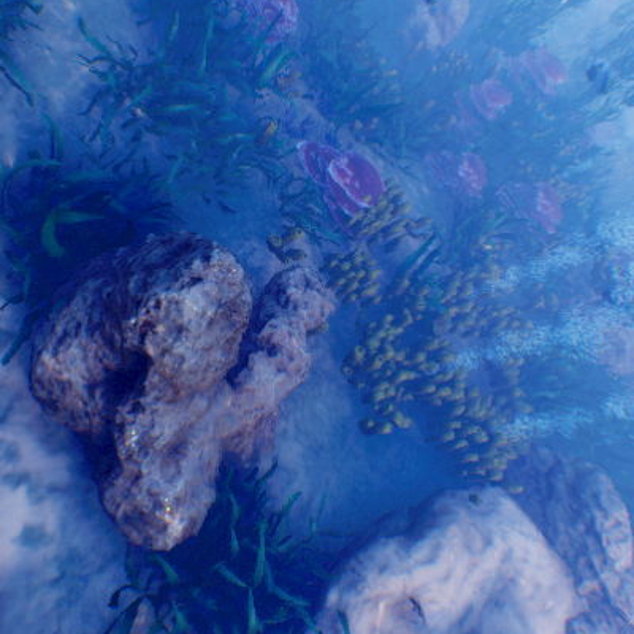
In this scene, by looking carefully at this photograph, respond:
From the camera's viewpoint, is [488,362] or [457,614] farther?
[488,362]

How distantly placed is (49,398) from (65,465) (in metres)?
0.65

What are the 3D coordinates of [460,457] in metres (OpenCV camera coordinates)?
(2.13, 2.06, 8.19)

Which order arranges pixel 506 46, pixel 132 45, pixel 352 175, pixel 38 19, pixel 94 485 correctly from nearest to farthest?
pixel 94 485 < pixel 38 19 < pixel 132 45 < pixel 352 175 < pixel 506 46

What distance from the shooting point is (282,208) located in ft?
25.1

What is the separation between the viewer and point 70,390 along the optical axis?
4525mm

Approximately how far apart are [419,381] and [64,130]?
20.1 feet

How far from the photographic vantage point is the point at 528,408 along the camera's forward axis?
9319mm

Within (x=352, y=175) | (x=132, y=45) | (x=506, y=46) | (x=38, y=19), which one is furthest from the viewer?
(x=506, y=46)

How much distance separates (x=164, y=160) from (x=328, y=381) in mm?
3896

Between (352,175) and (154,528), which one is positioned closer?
(154,528)

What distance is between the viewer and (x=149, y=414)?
430cm

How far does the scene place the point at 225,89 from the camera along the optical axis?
737 cm

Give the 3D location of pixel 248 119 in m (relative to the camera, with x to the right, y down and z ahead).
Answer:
(-1.15, -3.30, 8.04)

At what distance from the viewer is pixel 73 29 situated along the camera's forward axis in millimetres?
6033

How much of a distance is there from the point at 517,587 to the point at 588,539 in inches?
58.6

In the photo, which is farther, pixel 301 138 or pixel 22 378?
pixel 301 138

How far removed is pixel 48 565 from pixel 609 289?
9.36 metres

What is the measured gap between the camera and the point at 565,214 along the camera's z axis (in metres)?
12.4

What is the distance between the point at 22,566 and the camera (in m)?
4.23

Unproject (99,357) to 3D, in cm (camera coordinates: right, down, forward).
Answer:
(-193, 34, 442)

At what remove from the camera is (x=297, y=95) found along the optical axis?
28.7 ft

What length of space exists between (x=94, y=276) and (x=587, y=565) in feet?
26.1
